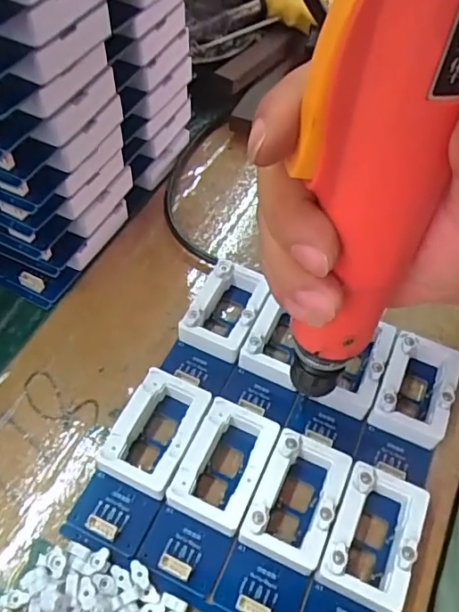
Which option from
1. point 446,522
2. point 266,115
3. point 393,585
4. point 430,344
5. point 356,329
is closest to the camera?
point 266,115

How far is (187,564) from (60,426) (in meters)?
0.104

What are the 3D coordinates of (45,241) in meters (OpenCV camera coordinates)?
(-0.116, -0.040, 0.334)

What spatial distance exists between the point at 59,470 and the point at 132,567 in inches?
2.62

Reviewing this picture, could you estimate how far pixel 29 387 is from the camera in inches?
12.25

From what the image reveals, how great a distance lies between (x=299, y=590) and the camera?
25.7 cm

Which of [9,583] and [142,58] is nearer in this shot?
[9,583]

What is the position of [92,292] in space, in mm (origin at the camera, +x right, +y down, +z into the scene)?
(-91, -9, 351)

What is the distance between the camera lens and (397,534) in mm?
266

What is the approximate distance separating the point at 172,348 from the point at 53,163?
130 mm

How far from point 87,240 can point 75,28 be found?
5.16 inches

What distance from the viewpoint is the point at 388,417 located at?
0.296 m

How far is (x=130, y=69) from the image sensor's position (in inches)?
13.50

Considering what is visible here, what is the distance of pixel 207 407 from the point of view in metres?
0.292

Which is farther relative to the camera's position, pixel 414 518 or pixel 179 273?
pixel 179 273

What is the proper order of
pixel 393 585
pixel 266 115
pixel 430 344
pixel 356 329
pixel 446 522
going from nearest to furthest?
pixel 266 115 < pixel 356 329 < pixel 393 585 < pixel 446 522 < pixel 430 344

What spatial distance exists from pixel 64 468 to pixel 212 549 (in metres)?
0.090

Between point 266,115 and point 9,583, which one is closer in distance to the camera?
point 266,115

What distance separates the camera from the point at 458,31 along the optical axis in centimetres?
12.9

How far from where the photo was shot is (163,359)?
0.329m

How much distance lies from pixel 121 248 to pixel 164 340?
8.0 centimetres

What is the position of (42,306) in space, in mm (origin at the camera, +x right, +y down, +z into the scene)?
(-122, 1, 345)

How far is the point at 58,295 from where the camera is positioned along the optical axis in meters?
0.347
